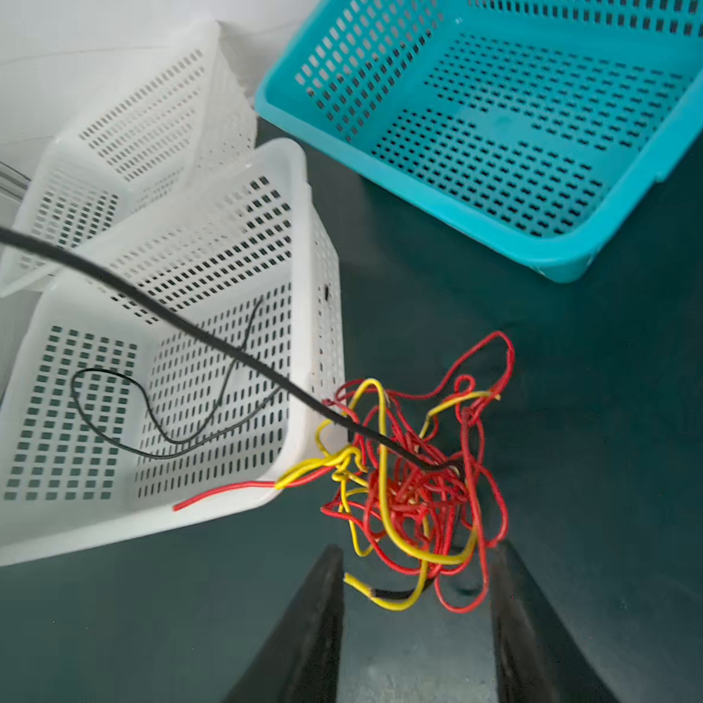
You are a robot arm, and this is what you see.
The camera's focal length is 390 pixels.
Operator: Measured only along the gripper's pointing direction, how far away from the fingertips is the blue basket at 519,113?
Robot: 0.36 m
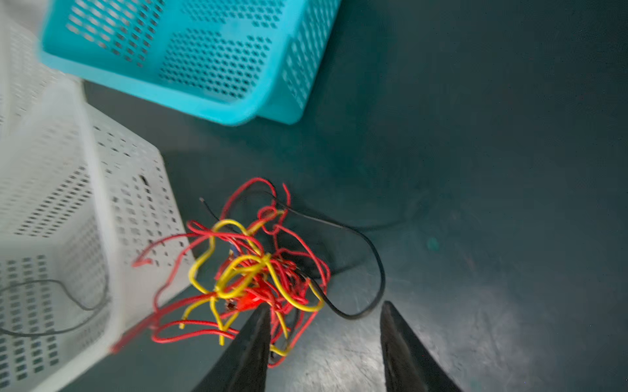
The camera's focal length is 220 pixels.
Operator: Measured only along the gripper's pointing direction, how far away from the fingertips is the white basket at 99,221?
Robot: 0.09 m
